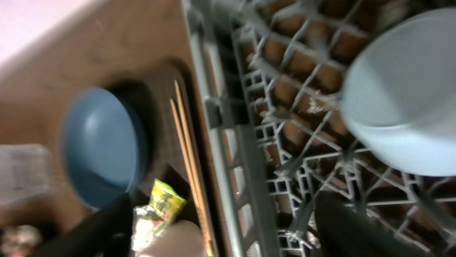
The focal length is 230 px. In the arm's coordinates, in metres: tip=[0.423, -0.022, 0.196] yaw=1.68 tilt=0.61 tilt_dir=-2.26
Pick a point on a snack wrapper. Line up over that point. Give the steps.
Snack wrapper: at (154, 215)
Spot straight below the gripper: (300, 156)
Gap right in the picture ≈ -0.223 m
Gap up in the picture ≈ -0.106 m
Picture right, in the arm's axes = (cos(yaw), sin(yaw)) = (cos(1.68), sin(1.68)) = (-0.109, 0.994)
Picture up, in the arm's axes = (-sin(yaw), cos(yaw)) = (-0.994, -0.109)
Move = gap right * picture right + gap up * picture up = -0.223 * (-0.109, 0.994) + (-0.106) * (-0.994, -0.109) = (0.130, -0.210) m
Goal = tip + move = (0.423, -0.022) + (0.130, -0.210) = (0.553, -0.232) m
Distance to move = sqrt(0.130^2 + (-0.210)^2) = 0.247 m
Lined up before the move (within 0.02 m)? 0.247 >= 0.02, so no
